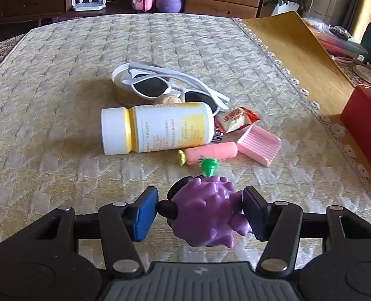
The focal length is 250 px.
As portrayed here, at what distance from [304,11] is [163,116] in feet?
6.17

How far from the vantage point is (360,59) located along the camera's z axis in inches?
21.70

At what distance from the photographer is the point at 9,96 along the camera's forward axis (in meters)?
0.29

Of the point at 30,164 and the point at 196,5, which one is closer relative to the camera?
the point at 30,164

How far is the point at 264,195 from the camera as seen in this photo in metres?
0.23

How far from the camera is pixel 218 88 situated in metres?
0.36

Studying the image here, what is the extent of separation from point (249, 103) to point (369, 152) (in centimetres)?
19.0

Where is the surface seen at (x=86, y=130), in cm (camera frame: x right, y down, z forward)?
(-11.1, -2.0, 26.7)

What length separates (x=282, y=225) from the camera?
0.08 metres

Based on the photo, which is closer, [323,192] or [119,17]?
[323,192]

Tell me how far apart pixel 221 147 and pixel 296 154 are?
100 mm

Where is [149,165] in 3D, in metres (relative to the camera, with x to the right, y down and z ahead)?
(-0.035, 0.015, 0.246)

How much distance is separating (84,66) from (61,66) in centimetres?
4.1

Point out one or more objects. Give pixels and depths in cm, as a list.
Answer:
- purple spiky ball (206, 217): 13.6 cm
- green peg (210, 166): 23.9 cm
- pink ridged tray (259, 144): 27.9 cm
- red snack packet (237, 119): 28.1 cm

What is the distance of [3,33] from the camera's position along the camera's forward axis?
57.44 inches

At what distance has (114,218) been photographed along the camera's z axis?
90mm

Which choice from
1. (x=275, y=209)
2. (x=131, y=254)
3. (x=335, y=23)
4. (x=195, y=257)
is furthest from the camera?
(x=335, y=23)

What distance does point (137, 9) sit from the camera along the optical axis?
1.49 metres
